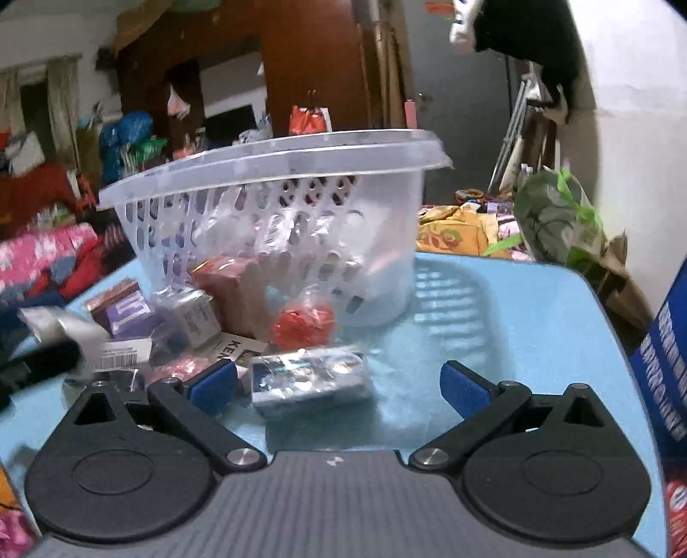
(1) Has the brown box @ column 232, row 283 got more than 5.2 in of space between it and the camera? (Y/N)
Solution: Y
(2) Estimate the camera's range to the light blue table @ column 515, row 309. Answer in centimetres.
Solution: 23.3 cm
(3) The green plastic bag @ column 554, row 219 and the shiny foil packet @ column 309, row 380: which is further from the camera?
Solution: the green plastic bag
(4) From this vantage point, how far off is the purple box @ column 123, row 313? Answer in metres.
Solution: 0.208 m
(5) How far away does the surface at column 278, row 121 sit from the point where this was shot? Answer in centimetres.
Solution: 224.0 cm
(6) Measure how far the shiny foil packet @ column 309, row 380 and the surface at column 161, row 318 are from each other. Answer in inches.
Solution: 4.9 in
